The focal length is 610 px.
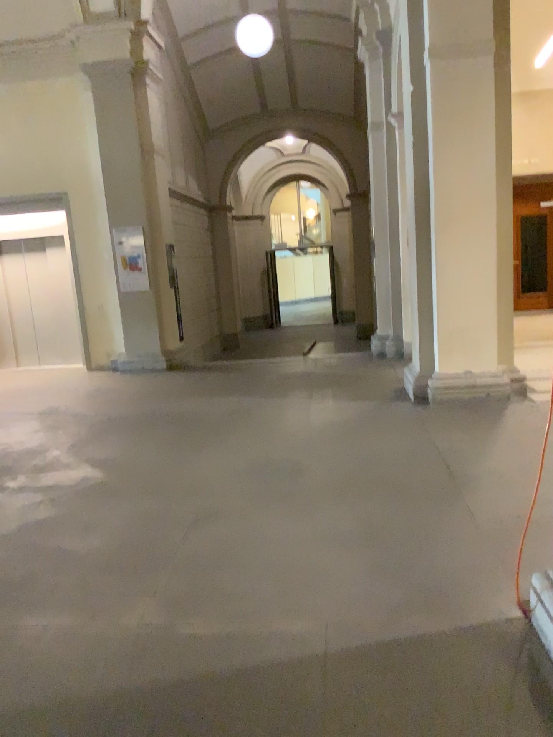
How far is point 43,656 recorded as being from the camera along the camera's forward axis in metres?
2.41

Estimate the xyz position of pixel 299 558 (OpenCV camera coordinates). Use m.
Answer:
(0.12, 0.98, 3.03)

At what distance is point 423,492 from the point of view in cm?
373

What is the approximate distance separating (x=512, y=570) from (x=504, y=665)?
0.46 meters

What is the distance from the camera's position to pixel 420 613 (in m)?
2.50

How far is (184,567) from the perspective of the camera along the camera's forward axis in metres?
3.03

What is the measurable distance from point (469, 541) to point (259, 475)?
5.35 feet

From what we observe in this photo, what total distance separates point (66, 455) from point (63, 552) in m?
1.80

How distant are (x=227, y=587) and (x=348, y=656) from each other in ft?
2.41

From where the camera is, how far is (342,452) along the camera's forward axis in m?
4.62

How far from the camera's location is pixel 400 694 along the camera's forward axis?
2.06 metres

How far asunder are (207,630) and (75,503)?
5.86 ft

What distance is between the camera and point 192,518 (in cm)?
362

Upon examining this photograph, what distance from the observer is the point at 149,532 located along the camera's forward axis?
11.3ft

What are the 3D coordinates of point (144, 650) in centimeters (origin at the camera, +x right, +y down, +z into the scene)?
(-51, 114, 240)

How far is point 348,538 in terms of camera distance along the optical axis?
3211mm

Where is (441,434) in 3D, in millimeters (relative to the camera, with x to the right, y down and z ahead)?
(1303, 586, 4816)
